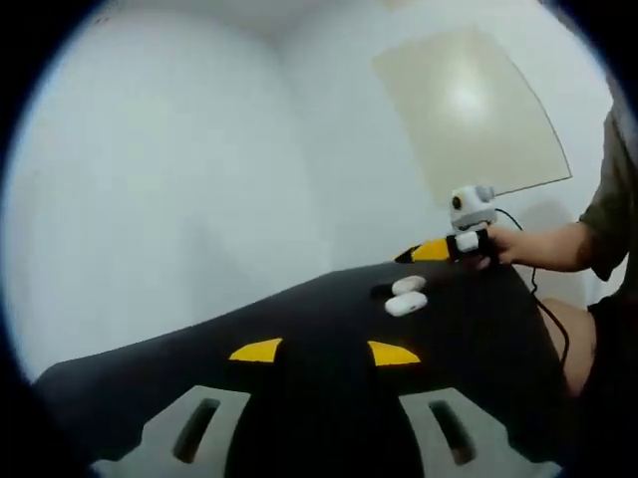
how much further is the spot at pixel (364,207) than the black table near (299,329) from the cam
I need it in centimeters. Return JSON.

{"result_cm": 53.4}

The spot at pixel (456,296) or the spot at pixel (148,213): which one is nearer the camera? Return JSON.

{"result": "spot at pixel (456,296)"}

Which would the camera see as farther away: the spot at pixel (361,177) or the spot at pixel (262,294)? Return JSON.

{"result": "spot at pixel (361,177)"}

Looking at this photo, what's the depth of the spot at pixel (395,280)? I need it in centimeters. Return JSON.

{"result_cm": 47.2}

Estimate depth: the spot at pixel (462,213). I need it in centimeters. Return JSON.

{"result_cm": 28.3}

